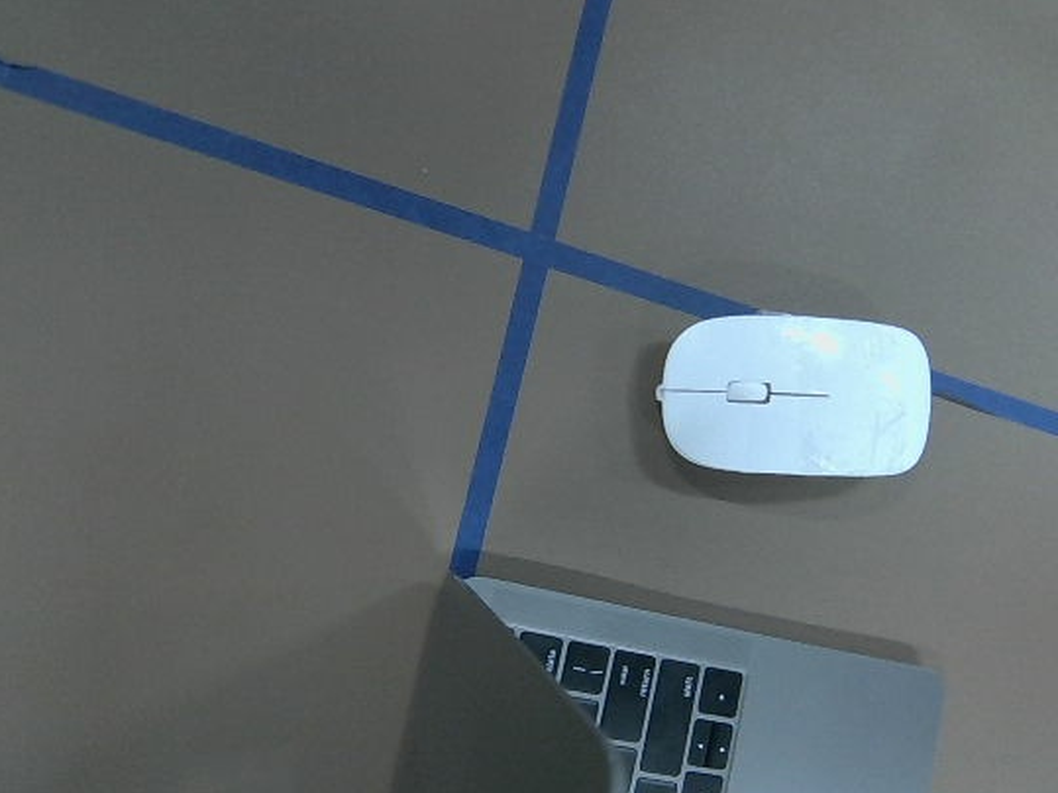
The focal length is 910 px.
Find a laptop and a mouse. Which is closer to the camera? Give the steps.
Laptop: pixel (597, 744), depth ≈ 18.3 cm
Mouse: pixel (764, 393), depth ≈ 32.4 cm
Depths: 18.3 < 32.4
Closer to the camera: laptop
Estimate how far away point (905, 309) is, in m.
0.367
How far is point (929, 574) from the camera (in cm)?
36.8
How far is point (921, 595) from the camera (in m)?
0.367
